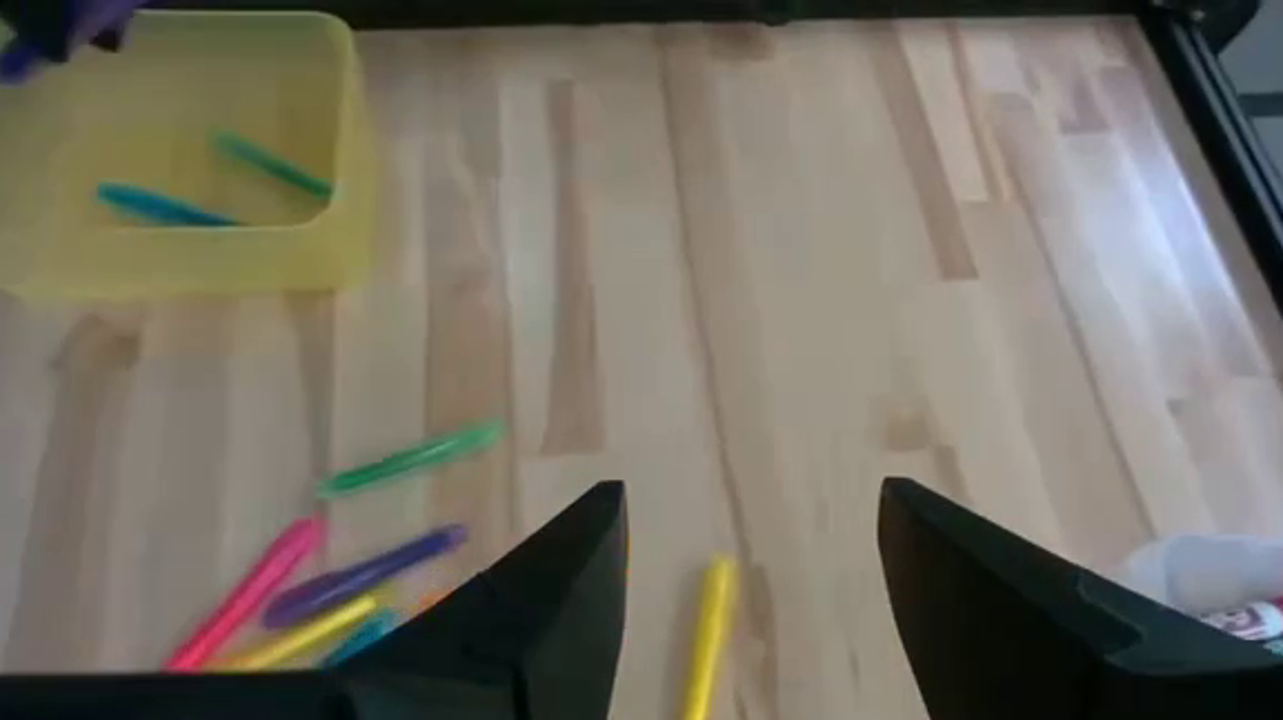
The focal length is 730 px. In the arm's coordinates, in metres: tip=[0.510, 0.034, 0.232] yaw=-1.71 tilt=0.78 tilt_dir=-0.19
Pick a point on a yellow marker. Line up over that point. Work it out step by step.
Yellow marker: at (705, 647)
Going straight down, the gripper lands at: (694, 650)
Gap right in the picture ≈ 0.005 m
Gap up in the picture ≈ 0.002 m
Picture right, in the arm's axes = (cos(yaw), sin(yaw)) = (cos(-1.71), sin(-1.71)) = (-0.139, -0.990)
Picture up, in the arm's axes = (-sin(yaw), cos(yaw)) = (0.990, -0.139)
Move = gap right · picture right + gap up · picture up = 0.005 · (-0.139, -0.990) + 0.002 · (0.990, -0.139) = (0.001, -0.005) m
Target = tip + move = (0.510, 0.034) + (0.001, -0.005) = (0.511, 0.029) m
Length of the move = √(0.001² + (-0.005)²) = 0.005 m
Lined up already (within 0.02 m)? 0.005 < 0.02, so yes
